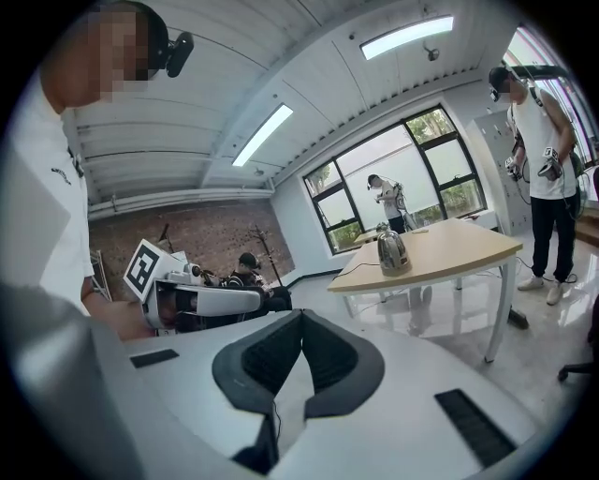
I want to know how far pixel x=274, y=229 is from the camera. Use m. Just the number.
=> 3.764
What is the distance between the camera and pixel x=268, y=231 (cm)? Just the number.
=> 357.5
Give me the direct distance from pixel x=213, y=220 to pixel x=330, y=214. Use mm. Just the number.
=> 2620
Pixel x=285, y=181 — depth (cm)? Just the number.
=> 353.5
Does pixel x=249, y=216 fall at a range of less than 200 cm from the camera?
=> no
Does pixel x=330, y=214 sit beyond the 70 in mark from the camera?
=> yes
